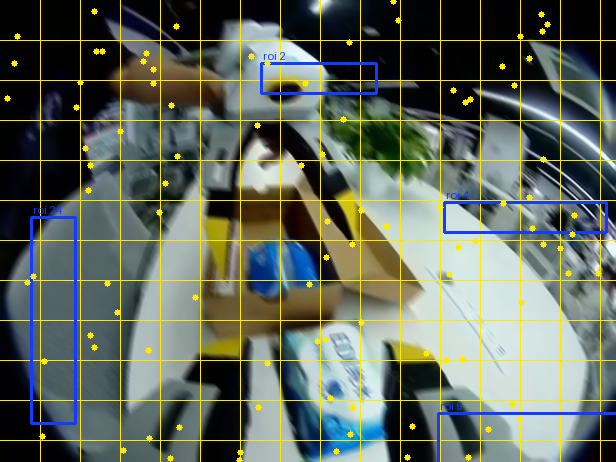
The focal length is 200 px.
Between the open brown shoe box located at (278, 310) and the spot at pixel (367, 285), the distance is 10.3 centimeters.
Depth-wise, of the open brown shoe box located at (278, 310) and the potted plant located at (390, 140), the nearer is the open brown shoe box.
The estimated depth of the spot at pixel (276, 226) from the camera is 45.3 centimeters.
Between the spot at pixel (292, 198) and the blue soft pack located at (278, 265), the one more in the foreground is the blue soft pack located at (278, 265).
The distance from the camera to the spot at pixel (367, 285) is 22.4 centimeters.
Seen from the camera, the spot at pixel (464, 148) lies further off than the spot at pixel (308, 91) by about 406.0 centimeters.
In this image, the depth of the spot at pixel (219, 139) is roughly 13.1 centimeters.
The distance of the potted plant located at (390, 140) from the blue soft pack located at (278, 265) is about 54.6 centimeters.
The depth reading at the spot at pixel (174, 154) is 207.9 centimeters.
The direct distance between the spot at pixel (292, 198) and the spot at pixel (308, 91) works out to 33.4 centimeters.
